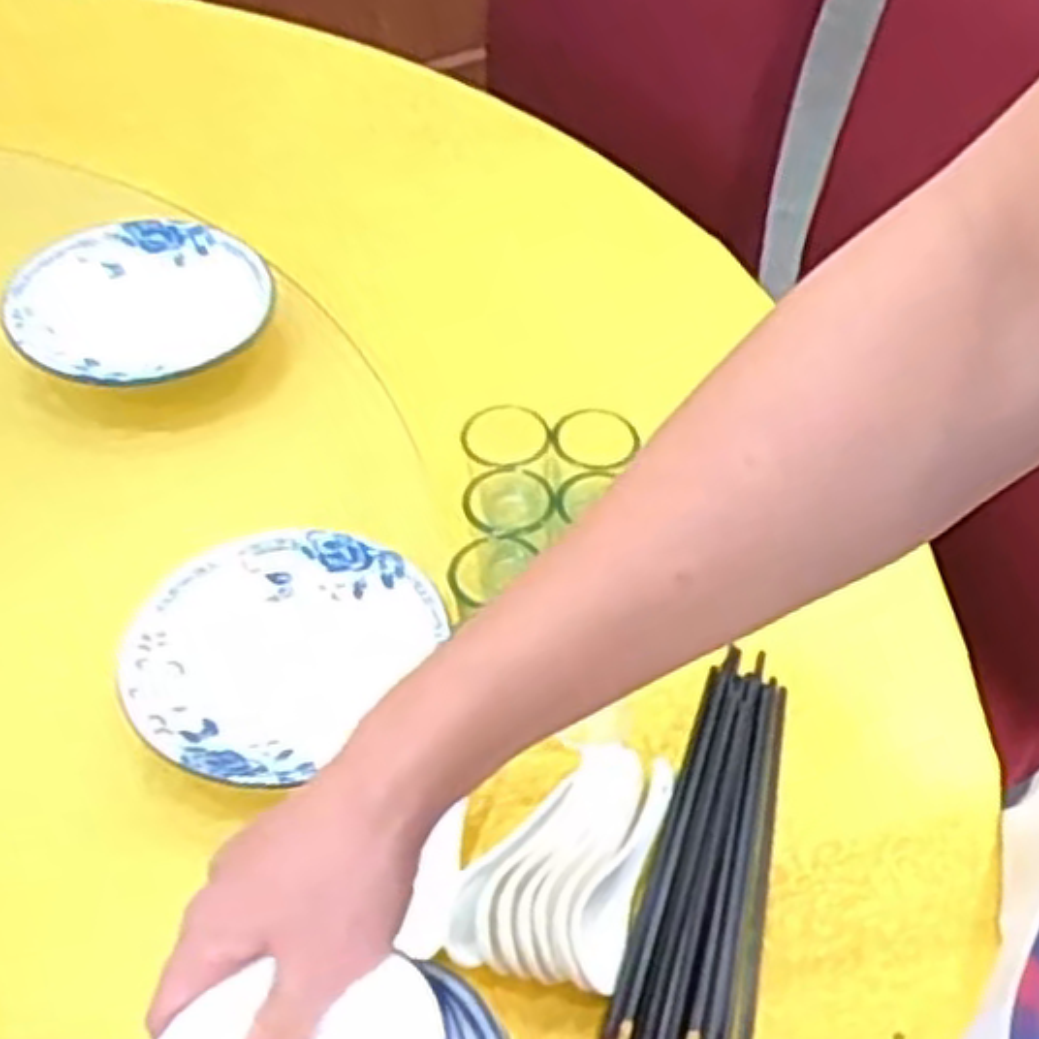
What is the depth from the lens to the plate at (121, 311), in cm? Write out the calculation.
Edge pixels: (2, 330), (272, 275)
True size across the view ≈ 17.6 cm
Size in the image = √((272 - 2)² + (330 - 275)²) = 276 px
Focal length ≈ 1260 px
Distance from the camera = focal length · true size / size in the image = 1260 · 17.6 / 276 = 80.3 cm
